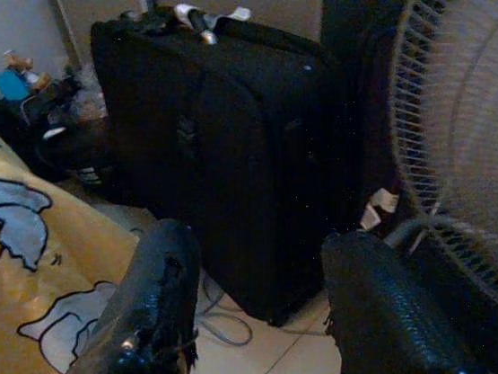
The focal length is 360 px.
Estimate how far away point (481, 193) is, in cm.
33.1
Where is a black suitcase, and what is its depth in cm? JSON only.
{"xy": [231, 144], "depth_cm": 57.8}
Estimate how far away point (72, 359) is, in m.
0.583
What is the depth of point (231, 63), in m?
0.553
